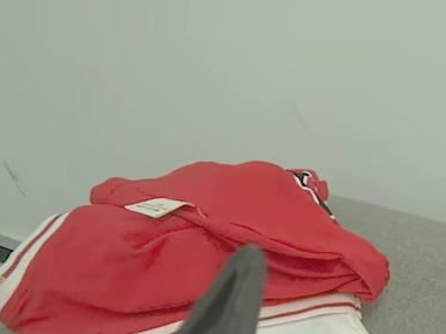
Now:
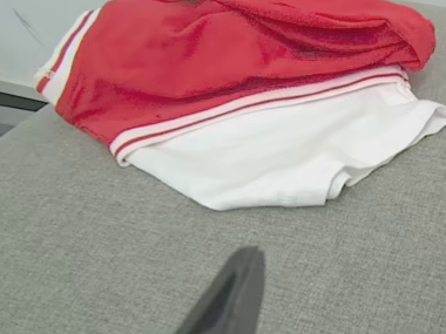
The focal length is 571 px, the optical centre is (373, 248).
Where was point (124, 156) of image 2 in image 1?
out of view
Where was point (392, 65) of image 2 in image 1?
[345, 293]
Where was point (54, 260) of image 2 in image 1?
out of view
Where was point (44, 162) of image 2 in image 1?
out of view
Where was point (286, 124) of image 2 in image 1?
out of view
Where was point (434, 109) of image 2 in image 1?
out of view
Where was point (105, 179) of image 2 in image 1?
out of view
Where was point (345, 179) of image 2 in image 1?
out of view
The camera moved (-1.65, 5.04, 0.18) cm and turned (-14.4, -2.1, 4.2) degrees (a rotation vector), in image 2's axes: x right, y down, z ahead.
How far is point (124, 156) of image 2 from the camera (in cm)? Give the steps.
Match in image 1: out of view, so can't triangulate
Depth ≈ 28.9 cm
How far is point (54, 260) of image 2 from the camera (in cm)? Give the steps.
Match in image 1: out of view, so can't triangulate
Depth ≈ 24.9 cm
